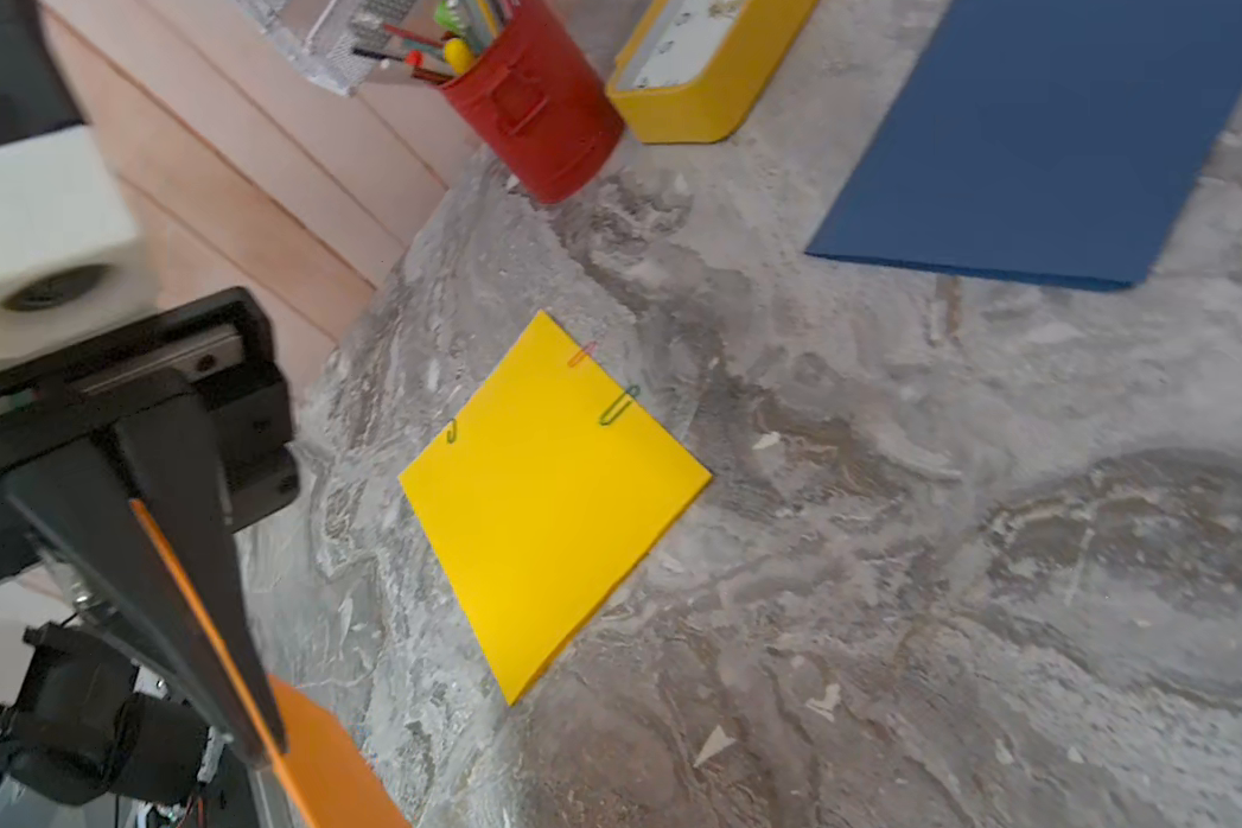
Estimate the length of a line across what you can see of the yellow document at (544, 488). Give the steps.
Physical size ≈ 15.2 cm
Endpoints: (455, 592), (630, 390)
Size in pixels = √((630 - 455)² + (592 - 390)²) = 267 px
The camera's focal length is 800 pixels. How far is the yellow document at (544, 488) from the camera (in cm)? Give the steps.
Depth = focal length · physical size / size in pixels = 800 · 15.2 / 267 = 45.5 cm
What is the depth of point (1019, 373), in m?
0.310
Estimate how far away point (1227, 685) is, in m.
0.229
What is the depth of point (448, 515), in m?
0.516
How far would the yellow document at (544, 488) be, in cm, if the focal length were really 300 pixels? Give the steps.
Depth = focal length · physical size / size in pixels = 300 · 15.2 / 267 = 17.1 cm
